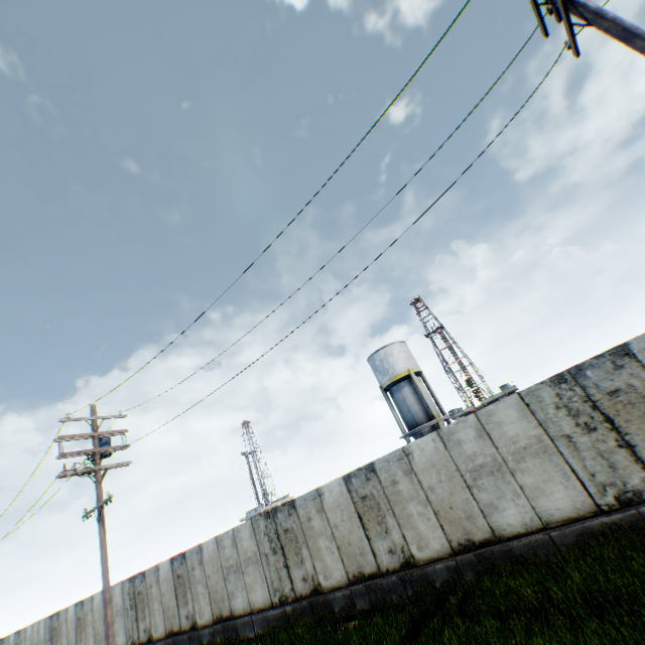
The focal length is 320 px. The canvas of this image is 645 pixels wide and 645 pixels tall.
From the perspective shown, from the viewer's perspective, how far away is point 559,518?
7562mm

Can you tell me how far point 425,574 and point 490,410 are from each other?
4923 mm

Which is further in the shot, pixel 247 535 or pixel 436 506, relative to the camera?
pixel 247 535

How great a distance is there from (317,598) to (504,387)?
217ft

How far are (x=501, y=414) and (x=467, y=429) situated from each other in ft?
3.27

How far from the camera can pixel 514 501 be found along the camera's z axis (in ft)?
26.6

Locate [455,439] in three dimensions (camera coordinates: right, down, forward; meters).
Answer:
(3.75, 3.32, 9.13)

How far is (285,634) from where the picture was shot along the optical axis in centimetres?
979

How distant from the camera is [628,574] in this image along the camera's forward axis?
5340 millimetres

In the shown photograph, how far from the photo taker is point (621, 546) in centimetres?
647

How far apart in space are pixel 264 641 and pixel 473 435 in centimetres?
965

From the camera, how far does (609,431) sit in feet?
24.0

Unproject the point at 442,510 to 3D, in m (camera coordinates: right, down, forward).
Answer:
(3.37, 5.25, 9.02)

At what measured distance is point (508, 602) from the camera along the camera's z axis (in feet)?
19.8

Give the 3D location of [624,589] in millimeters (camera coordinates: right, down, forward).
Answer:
(4764, 4207, 5090)

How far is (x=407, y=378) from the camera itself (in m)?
28.7

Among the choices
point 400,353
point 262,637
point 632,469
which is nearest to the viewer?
point 632,469

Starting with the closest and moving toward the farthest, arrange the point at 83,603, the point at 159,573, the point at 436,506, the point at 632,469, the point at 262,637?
1. the point at 632,469
2. the point at 436,506
3. the point at 262,637
4. the point at 159,573
5. the point at 83,603

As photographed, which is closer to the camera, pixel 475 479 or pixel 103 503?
pixel 475 479

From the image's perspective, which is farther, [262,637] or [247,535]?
[247,535]

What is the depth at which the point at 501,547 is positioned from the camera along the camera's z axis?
8078 millimetres

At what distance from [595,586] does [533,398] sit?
3.75 meters

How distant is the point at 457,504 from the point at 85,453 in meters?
12.8
